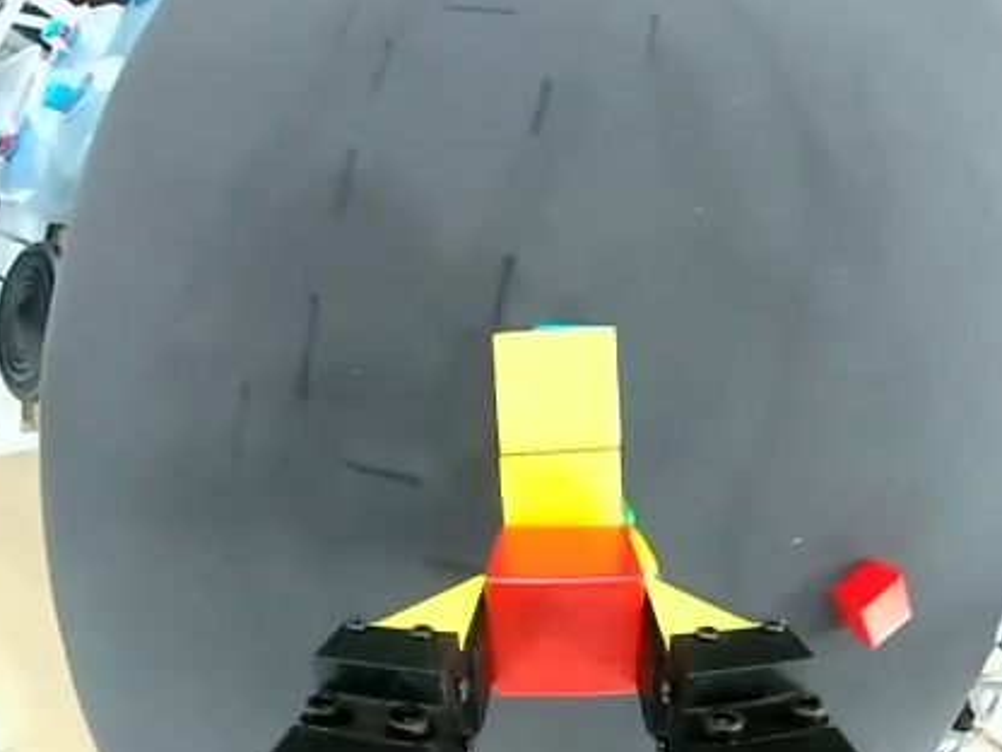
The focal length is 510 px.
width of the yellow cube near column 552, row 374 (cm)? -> approx. 3.0 centimetres
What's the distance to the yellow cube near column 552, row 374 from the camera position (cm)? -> approx. 12.5 centimetres
